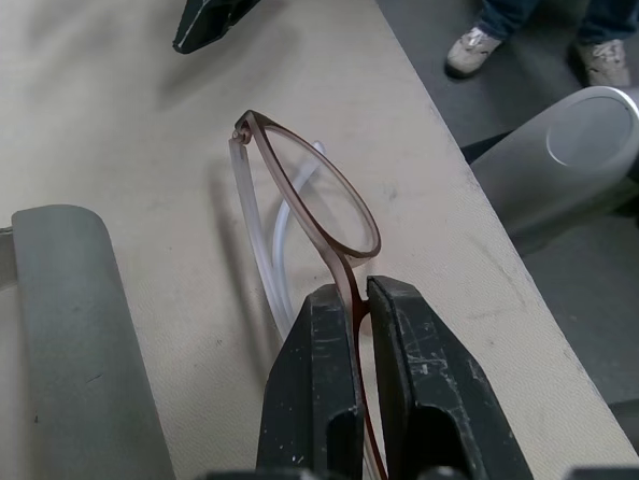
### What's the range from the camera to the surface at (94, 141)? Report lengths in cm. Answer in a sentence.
The distance between the lens and the surface at (94, 141) is 15.9 cm.

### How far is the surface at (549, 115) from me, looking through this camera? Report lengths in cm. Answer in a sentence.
The surface at (549, 115) lies at roughly 31.4 cm from the camera.

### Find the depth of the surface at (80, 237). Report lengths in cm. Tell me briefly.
The surface at (80, 237) is at a depth of 11.3 cm.

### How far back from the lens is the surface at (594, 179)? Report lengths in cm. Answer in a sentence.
The camera's distance to the surface at (594, 179) comes out to 29.5 cm.

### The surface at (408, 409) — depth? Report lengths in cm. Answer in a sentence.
The camera is separated from the surface at (408, 409) by 6.2 cm.

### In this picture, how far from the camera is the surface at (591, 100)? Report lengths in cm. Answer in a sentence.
Along the camera's viewing axis, the surface at (591, 100) is 29.0 cm out.

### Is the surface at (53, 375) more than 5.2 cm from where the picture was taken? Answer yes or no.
yes

